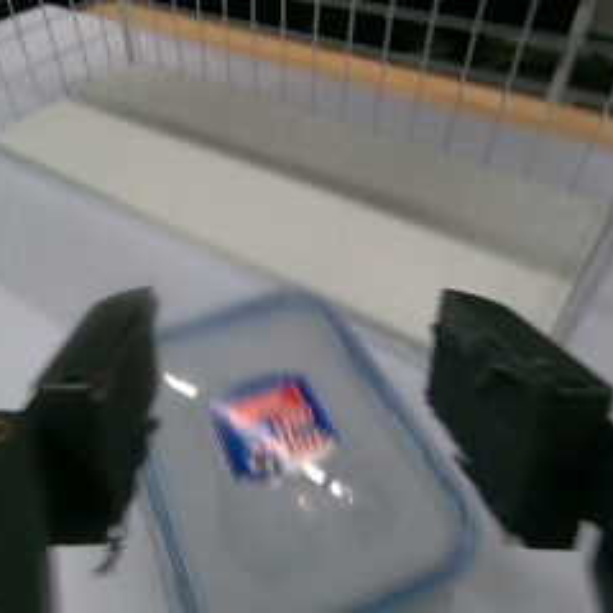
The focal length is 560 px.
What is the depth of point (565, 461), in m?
0.07
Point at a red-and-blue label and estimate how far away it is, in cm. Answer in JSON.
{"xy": [274, 430], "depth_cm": 18.5}
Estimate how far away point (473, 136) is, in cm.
39.6
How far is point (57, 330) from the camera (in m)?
0.29
